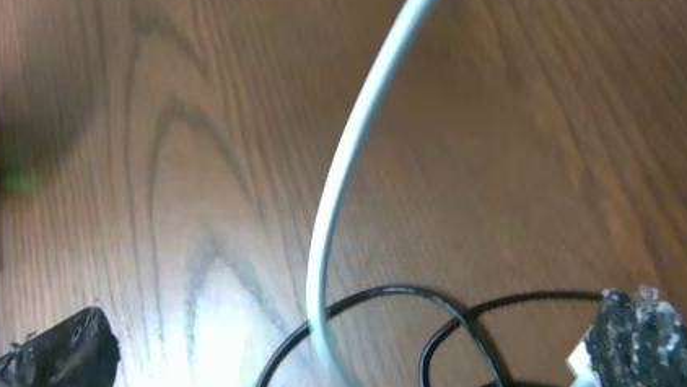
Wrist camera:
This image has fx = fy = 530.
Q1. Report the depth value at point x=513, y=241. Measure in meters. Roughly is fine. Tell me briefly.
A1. Point x=513, y=241 has a depth from the camera of 0.30 m.

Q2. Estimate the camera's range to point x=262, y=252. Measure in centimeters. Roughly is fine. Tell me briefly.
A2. The camera sees point x=262, y=252 at a depth of 33 cm.

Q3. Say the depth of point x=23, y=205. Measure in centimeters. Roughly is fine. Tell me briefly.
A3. The camera is separated from point x=23, y=205 by 38 cm.

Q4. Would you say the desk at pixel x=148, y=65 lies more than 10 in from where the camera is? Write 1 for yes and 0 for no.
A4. 1

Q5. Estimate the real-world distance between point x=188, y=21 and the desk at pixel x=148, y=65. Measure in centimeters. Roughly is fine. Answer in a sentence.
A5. Going straight from point x=188, y=21 to the desk at pixel x=148, y=65 covers 5 cm.

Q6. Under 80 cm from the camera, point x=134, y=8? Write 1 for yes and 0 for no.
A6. 1

